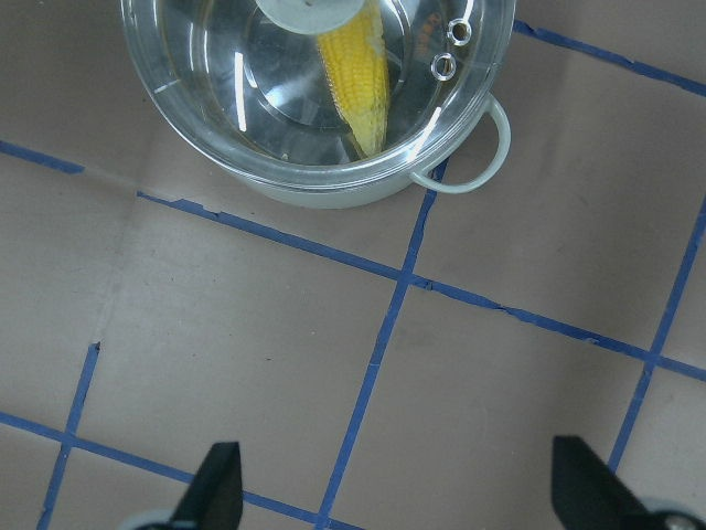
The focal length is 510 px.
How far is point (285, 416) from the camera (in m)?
0.464
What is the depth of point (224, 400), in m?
0.463
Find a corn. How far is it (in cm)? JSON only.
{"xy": [351, 49], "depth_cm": 35.8}
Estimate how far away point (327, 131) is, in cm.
41.9
